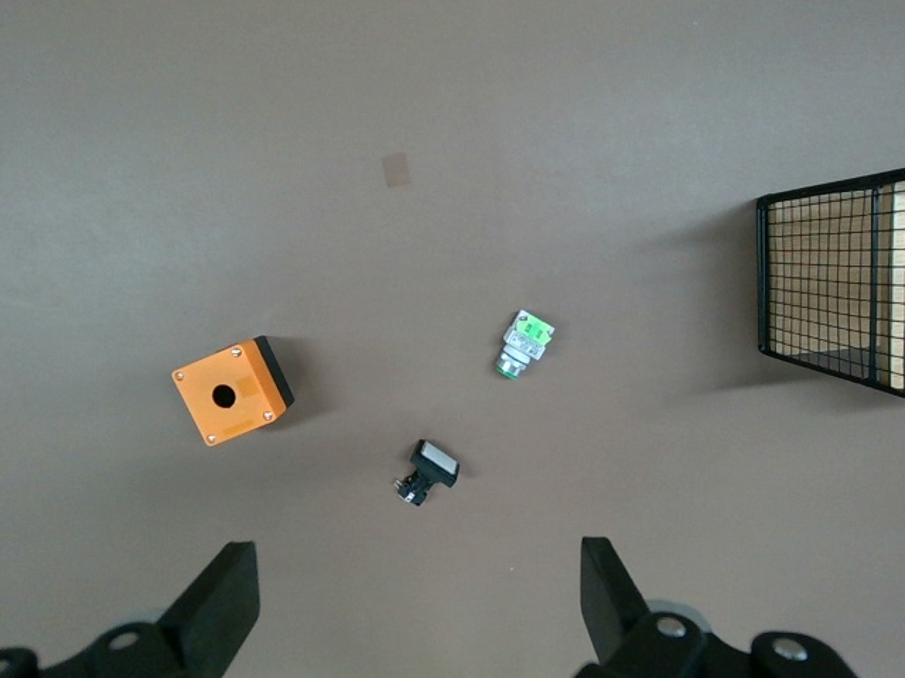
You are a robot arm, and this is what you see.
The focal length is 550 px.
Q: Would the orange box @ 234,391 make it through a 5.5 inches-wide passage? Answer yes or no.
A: Yes
